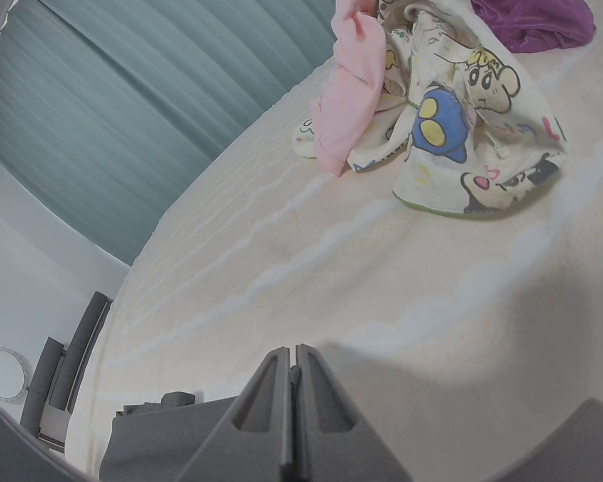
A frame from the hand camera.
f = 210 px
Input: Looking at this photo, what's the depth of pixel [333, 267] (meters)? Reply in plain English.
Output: Measured from the camera, pixel [333, 267] is 0.135m away.
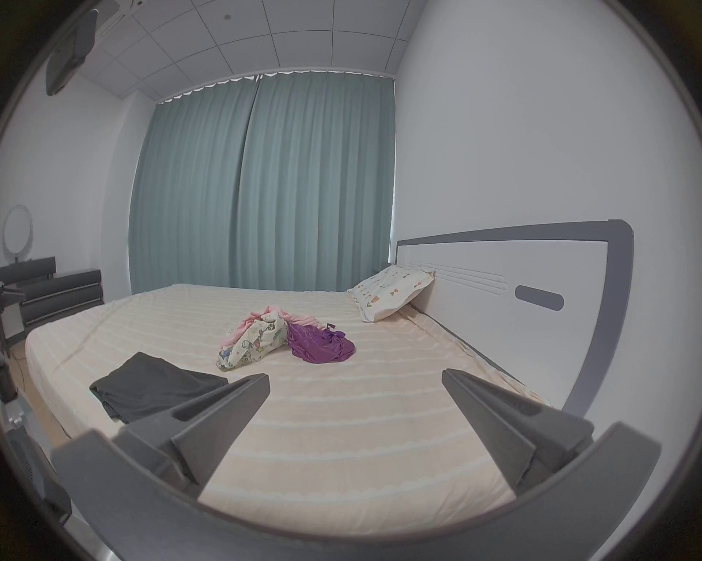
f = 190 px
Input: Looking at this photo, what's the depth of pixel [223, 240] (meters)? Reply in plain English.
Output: Measured from the camera, pixel [223, 240] is 1.726m away.
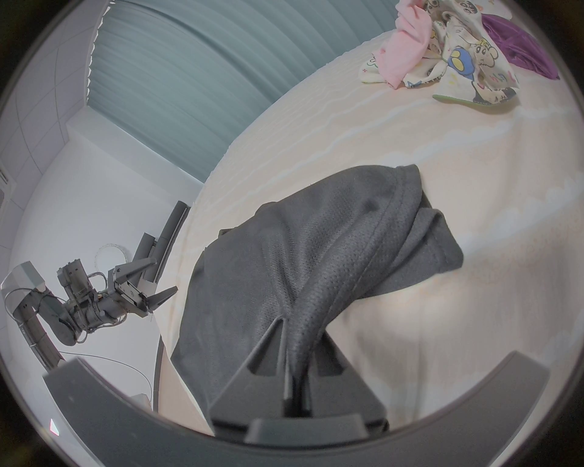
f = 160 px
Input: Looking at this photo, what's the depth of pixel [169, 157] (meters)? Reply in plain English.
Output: Measured from the camera, pixel [169, 157] is 1.799m away.
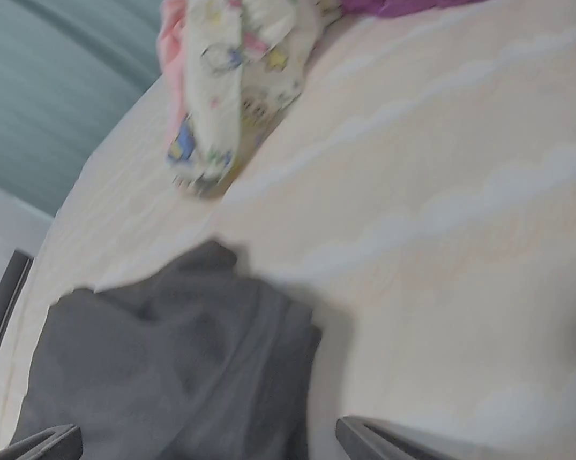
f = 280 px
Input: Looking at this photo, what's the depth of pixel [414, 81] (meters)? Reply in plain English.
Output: Measured from the camera, pixel [414, 81] is 0.164m away.
